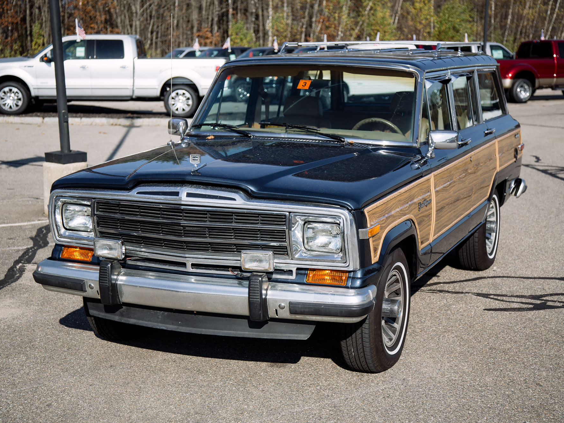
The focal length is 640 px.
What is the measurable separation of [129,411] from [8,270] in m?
3.07

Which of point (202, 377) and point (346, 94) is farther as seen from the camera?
point (346, 94)

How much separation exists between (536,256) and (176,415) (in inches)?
179

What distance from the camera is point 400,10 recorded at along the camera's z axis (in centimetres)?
4345

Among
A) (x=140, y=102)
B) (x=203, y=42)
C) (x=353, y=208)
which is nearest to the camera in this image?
(x=353, y=208)

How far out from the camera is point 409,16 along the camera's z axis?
4123cm

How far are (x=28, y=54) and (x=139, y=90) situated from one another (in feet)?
46.4

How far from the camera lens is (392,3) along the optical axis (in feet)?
153

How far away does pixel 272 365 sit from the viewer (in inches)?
162

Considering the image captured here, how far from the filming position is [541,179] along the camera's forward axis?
10858mm

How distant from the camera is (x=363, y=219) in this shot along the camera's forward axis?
3.40m

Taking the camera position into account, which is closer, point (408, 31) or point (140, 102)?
point (140, 102)

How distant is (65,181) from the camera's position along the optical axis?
3.96m

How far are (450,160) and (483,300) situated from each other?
4.32ft

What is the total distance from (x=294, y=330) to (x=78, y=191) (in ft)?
5.13

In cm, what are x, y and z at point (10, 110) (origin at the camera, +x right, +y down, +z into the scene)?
(-756, -281, 1778)

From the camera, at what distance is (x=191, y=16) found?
38.3m

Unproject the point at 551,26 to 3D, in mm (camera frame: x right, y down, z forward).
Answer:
(18801, -12899, 44493)

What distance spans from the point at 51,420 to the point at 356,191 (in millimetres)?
2040

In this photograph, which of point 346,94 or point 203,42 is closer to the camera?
point 346,94

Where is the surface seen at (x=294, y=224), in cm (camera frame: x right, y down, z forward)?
(7, 7, 345)

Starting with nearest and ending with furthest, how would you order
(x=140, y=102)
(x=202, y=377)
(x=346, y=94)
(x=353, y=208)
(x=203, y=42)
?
(x=353, y=208) → (x=202, y=377) → (x=346, y=94) → (x=140, y=102) → (x=203, y=42)

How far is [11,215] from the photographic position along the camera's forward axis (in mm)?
7991
